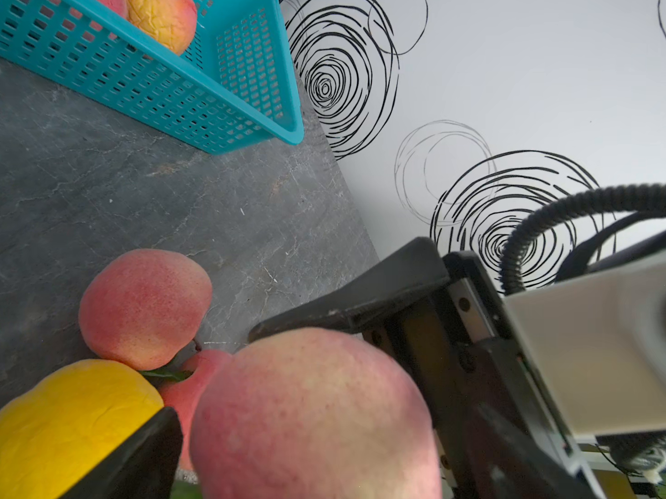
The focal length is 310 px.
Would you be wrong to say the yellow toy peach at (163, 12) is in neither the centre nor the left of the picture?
yes
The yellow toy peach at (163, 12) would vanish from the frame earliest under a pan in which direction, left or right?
right
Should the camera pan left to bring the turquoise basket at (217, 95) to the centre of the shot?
yes
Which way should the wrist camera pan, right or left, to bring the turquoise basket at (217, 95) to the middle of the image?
left
